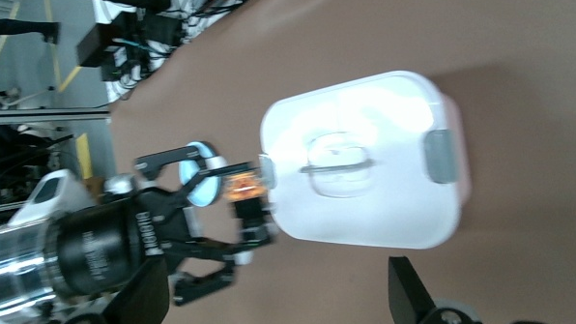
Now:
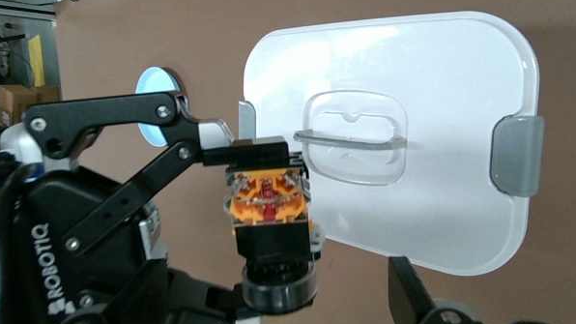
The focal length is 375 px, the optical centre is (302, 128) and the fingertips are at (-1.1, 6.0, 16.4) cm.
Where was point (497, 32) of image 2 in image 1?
[410, 82]
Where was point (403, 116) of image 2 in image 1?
[368, 144]
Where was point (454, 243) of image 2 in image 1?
[414, 225]
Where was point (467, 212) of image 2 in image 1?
[417, 201]
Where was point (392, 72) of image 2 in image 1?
[357, 116]
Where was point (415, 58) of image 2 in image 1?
[368, 105]
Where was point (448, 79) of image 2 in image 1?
[390, 115]
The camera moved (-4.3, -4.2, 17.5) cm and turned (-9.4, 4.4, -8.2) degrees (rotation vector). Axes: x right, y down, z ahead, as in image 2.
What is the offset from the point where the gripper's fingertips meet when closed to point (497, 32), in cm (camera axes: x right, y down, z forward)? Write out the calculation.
Same point in image 1: (410, 82)
Lens distortion: small
With the camera's turn undone = (410, 82) rotated by (9.4, -4.4, 8.2) degrees = (392, 34)
Parallax in x = 392 - 497 = -105 px
Pixels from centre = 392 - 302 = 90 px
Depth = (focal length * move right - pixels from centre * move ahead) / parallax = (375 * (-4.3) - 90 * 17.5) / (-105) = (-1612.5 - 1575) / (-105) = -3187.5 / (-105) = 30.4 cm
Right of the camera = (x - centre x) * depth / focal length = (497 - 302) * 30.4 / 375 = 15.8 cm
Down from the camera = (y - centre y) * depth / focal length = (32 - 128) * 30.4 / 375 = -7.8 cm
From the fingertips = (right, down, depth) - fingertips = (15.8, -7.8, 30.4) - (-1.1, 6.0, 16.4) = (16.9, -13.8, 14.0) cm
Between the fingers? no
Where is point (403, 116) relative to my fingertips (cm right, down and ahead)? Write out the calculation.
Same point in image 1: (368, 144)
Lens distortion: small
With the camera's turn undone = (368, 144) rotated by (9.4, -4.4, 8.2) degrees = (340, 90)
Parallax in x = 340 - 403 = -63 px
Pixels from centre = 340 - 302 = 38 px
Depth = (focal length * move right - pixels from centre * move ahead) / parallax = (375 * (-4.3) - 38 * 17.5) / (-63) = (-1612.5 - 665) / (-63) = -2277.5 / (-63) = 36.2 cm
Right of the camera = (x - centre x) * depth / focal length = (403 - 302) * 36.2 / 375 = 9.7 cm
Down from the camera = (y - centre y) * depth / focal length = (116 - 128) * 36.2 / 375 = -1.2 cm
From the fingertips = (right, down, depth) - fingertips = (9.7, -1.2, 36.2) - (-1.1, 6.0, 16.4) = (10.8, -7.2, 19.8) cm
Between the fingers? no
